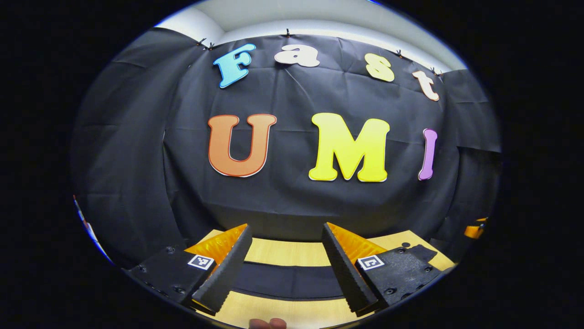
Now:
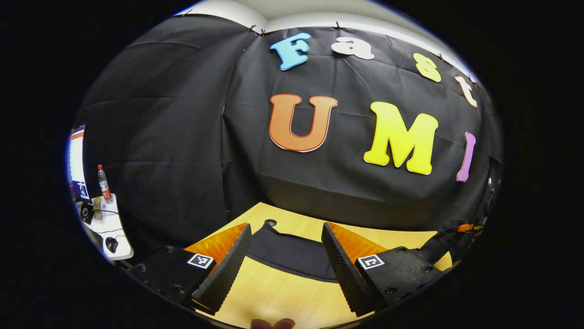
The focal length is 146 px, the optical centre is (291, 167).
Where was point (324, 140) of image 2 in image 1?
[265, 162]
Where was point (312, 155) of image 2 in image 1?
[255, 179]
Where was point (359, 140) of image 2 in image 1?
[303, 157]
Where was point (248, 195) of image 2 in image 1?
[201, 223]
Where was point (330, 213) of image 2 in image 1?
[283, 235]
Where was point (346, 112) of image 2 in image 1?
[286, 128]
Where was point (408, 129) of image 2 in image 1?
[355, 138]
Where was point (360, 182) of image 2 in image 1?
[309, 200]
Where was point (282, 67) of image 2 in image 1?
[221, 85]
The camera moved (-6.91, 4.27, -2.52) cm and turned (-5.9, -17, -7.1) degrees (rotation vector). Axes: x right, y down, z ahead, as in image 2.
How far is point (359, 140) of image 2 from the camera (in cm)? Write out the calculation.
Match in image 1: (303, 157)
Lens distortion: too large to triangulate
Depth by eye ≈ 54.9 cm
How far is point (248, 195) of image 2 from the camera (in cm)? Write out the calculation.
Match in image 1: (201, 223)
Lens distortion: too large to triangulate
Depth by eye ≈ 80.2 cm
